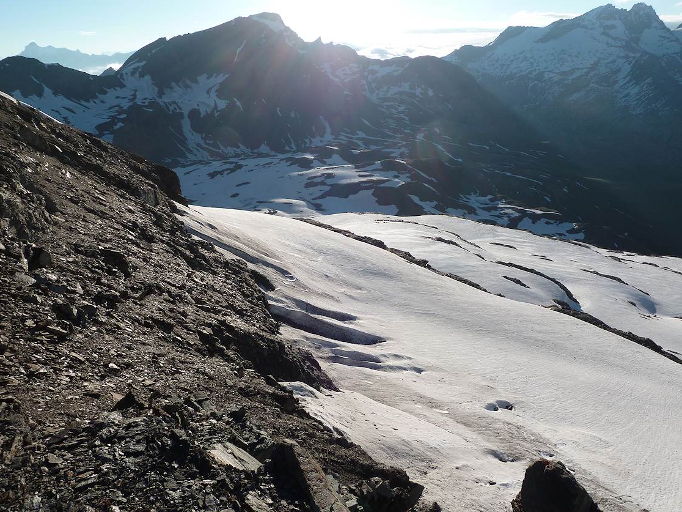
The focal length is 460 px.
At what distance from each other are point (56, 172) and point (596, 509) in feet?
66.3

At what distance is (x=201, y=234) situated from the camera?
24.7 m

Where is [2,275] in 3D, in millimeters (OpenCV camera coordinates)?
(-6810, 394, 9226)

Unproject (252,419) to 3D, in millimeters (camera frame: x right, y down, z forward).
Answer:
(-1873, 3477, 9749)

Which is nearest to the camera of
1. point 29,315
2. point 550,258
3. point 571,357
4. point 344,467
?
point 29,315

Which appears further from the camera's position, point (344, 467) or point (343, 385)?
point (343, 385)

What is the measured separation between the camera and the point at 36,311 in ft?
29.4

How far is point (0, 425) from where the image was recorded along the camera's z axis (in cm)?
617

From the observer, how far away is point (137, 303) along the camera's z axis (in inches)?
489

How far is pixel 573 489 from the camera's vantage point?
37.8 ft

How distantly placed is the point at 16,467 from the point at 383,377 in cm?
1471

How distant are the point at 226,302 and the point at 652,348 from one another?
30378 mm

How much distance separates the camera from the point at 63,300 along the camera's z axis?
9852 millimetres

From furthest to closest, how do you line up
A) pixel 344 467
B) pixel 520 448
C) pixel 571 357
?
pixel 571 357, pixel 520 448, pixel 344 467

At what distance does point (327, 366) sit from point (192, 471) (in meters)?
11.8

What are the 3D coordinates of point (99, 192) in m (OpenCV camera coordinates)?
(-9.53, -2.48, 18.14)

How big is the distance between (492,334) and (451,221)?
54.2m

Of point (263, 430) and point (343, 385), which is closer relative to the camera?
point (263, 430)

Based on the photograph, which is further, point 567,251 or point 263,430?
point 567,251

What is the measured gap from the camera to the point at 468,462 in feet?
45.5

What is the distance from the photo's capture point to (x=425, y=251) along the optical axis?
1946 inches

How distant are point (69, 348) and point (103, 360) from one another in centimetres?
66

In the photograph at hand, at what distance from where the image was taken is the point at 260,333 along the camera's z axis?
53.4ft
